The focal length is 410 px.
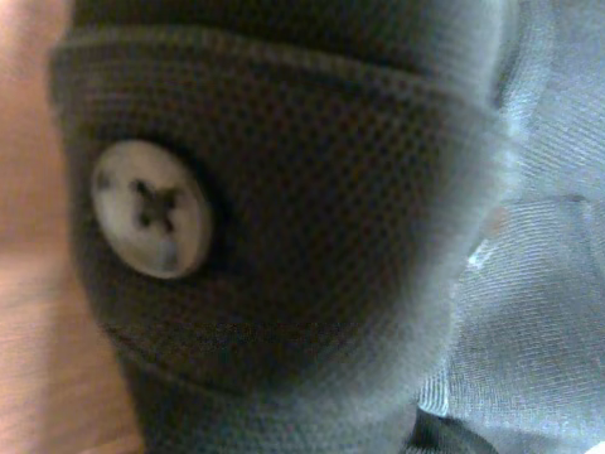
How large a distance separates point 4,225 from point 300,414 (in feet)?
0.275

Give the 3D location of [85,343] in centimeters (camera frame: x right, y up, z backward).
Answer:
(-6.1, -3.3, -11.1)

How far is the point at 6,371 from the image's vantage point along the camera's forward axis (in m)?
0.105

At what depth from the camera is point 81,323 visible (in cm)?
10.9

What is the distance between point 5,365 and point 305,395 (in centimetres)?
9.3

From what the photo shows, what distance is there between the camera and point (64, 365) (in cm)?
11.1

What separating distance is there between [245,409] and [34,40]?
0.087 meters

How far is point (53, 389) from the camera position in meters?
0.112

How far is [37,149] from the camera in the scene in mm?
92

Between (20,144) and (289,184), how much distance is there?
0.254ft

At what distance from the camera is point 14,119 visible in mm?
88

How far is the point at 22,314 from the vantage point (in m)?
0.102

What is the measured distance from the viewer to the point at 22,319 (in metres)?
0.103

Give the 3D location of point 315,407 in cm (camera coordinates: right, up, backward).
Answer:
(0.2, -2.7, -6.0)

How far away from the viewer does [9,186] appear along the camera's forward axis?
0.092m

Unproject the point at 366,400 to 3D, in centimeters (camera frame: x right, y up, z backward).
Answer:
(0.9, -2.6, -6.1)

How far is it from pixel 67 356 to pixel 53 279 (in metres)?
0.024
